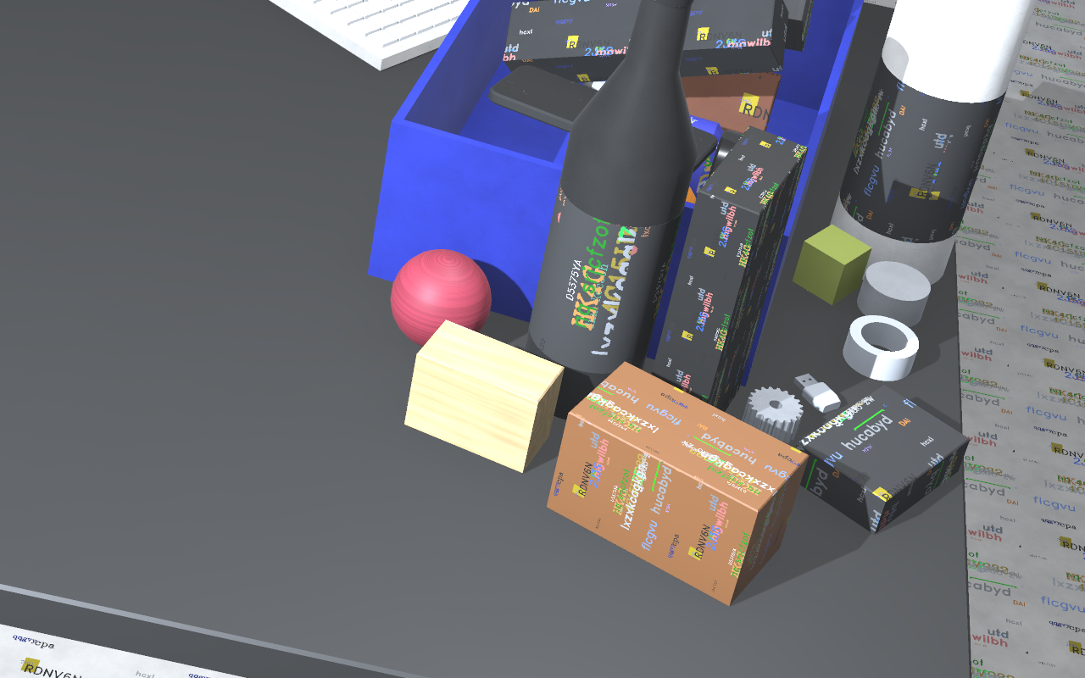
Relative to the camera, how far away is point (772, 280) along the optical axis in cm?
141.4

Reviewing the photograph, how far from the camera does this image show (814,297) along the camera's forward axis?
156.0cm

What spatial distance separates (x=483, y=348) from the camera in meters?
1.35

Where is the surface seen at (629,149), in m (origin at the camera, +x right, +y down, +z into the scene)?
(0.050, -0.109, 1.291)

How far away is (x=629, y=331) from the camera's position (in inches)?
53.86

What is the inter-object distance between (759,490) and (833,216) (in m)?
0.39

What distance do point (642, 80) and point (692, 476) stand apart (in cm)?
22.7

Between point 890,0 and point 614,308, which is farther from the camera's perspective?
point 890,0

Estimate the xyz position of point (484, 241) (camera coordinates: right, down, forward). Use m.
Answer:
(-0.037, -0.063, 1.453)

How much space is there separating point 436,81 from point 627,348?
247 mm

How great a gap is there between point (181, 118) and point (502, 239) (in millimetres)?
293

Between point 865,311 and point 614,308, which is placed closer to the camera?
point 614,308

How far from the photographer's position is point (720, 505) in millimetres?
1262

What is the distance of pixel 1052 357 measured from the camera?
294.0 centimetres

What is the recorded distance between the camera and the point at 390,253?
147.7 cm

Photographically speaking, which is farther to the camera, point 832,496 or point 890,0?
point 890,0

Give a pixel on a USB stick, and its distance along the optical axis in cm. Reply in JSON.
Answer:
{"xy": [817, 393], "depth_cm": 145.9}

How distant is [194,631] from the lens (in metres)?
1.21
